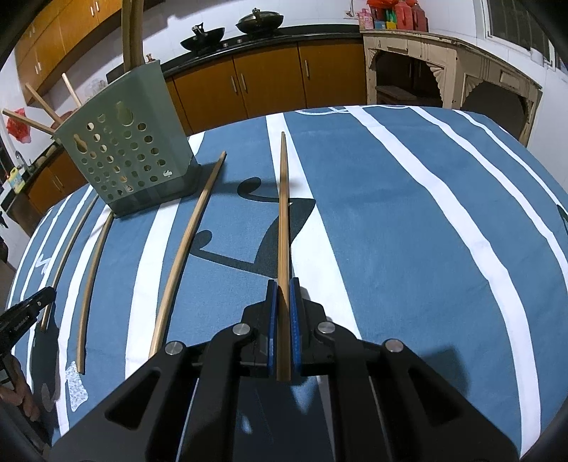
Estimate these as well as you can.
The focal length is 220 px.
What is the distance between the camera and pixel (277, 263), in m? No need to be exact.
Roughly 0.14 m.
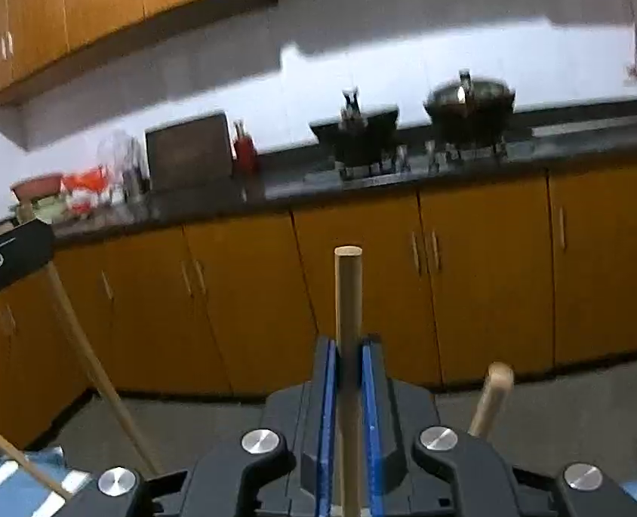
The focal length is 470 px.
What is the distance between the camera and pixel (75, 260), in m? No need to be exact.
Roughly 1.64 m.
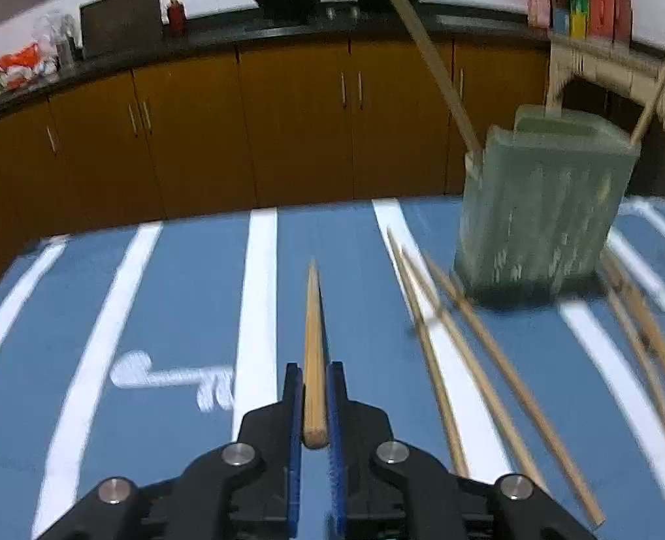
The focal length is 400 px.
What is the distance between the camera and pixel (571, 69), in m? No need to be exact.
Roughly 1.10 m.
